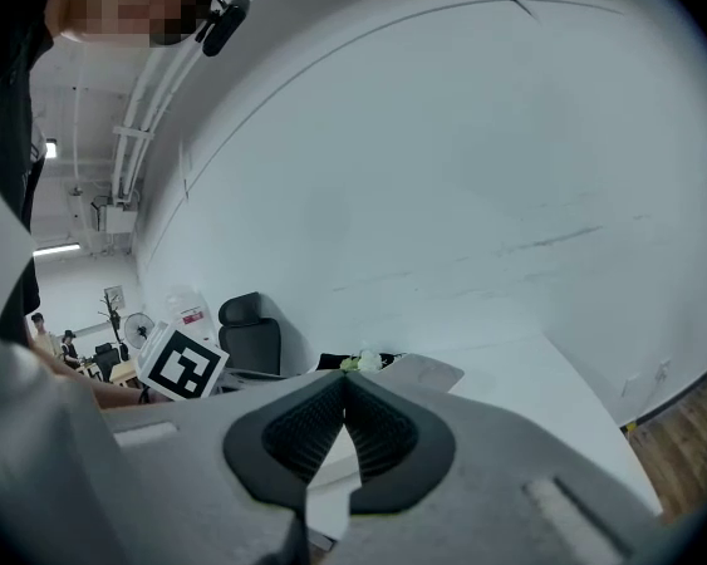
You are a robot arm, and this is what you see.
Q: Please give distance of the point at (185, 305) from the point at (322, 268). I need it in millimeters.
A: ~1318 millimetres.
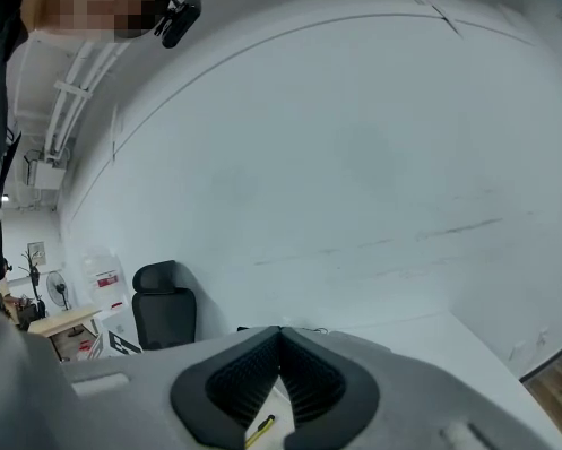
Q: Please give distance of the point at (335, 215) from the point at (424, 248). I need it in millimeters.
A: ~338 millimetres.
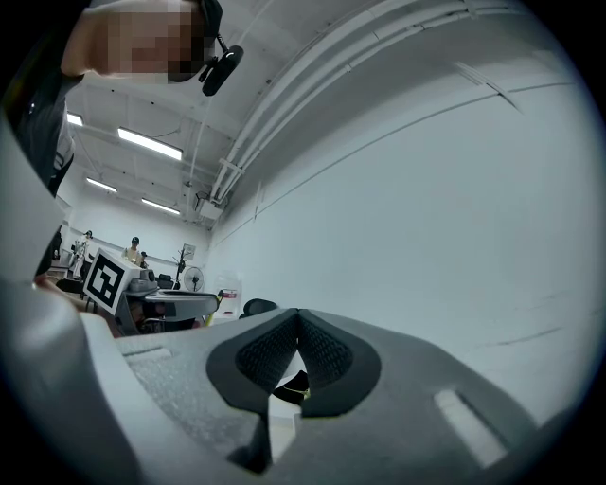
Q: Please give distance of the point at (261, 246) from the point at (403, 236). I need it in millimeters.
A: ~1291 millimetres.
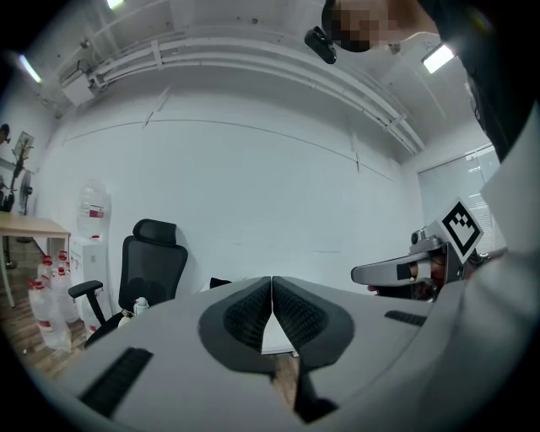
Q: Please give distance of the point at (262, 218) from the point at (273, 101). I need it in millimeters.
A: ~1435 millimetres.
